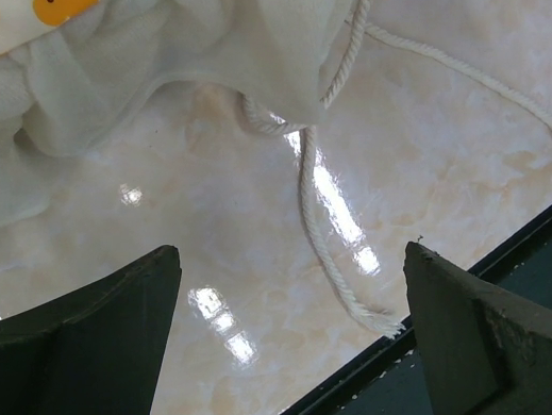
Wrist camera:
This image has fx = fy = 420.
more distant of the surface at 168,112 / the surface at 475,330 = the surface at 168,112
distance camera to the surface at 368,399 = 26.3 centimeters
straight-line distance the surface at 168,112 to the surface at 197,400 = 16.1 centimeters
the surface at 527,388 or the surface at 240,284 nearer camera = the surface at 527,388
